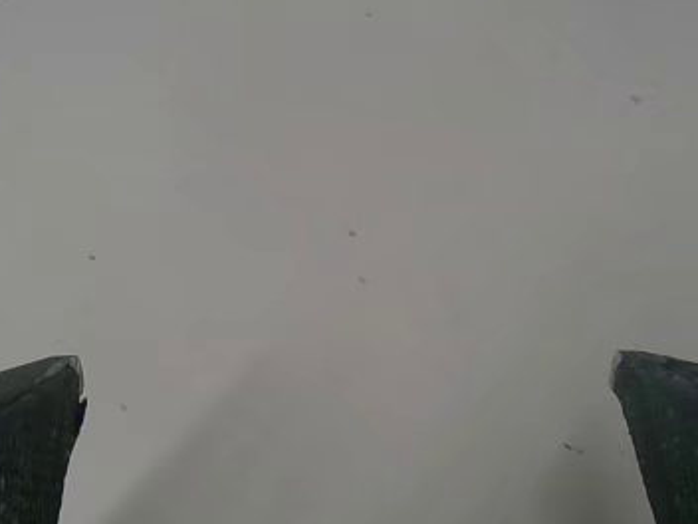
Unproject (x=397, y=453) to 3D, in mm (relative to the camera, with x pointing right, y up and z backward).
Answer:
(8, -34, -137)

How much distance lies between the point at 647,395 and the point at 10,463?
73 millimetres

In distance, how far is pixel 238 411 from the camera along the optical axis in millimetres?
147

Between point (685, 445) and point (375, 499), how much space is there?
2.34 inches

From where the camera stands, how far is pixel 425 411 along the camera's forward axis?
142 mm

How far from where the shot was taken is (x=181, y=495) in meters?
0.135

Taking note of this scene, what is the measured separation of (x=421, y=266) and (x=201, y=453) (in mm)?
59

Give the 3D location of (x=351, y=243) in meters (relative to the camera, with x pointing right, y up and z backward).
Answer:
(0.000, 0.004, -0.170)

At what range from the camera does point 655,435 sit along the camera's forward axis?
0.305ft

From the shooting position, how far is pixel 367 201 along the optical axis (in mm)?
177

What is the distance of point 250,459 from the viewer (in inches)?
5.48

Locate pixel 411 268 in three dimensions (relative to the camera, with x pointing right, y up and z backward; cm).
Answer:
(1.3, -0.2, -16.4)

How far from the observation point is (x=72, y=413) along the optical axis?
0.097 metres

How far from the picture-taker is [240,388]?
0.150 m

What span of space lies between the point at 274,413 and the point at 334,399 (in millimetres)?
12

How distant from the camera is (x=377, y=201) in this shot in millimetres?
177
